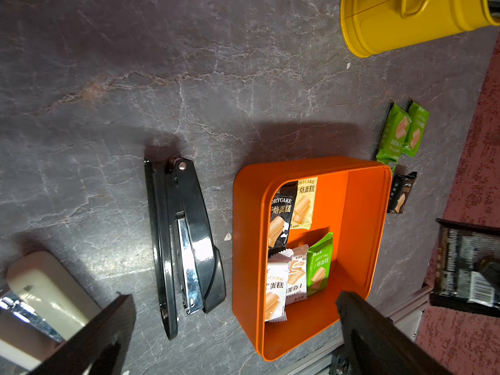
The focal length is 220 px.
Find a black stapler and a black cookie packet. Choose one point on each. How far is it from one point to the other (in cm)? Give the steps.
Black stapler: pixel (181, 232), depth ≈ 17.9 cm
Black cookie packet: pixel (402, 181), depth ≈ 35.8 cm
Difference across the image ≈ 32.5 cm
Depth difference = 35.8 - 17.9 = 17.9 cm
Distance = √(difference across the image² + depth difference²) = √(32.5² + 17.9²) = 37.1 cm
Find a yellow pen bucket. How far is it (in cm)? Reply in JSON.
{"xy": [387, 21], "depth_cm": 20.5}
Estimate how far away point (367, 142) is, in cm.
31.7
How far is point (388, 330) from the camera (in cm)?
7.0
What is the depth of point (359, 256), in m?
0.304
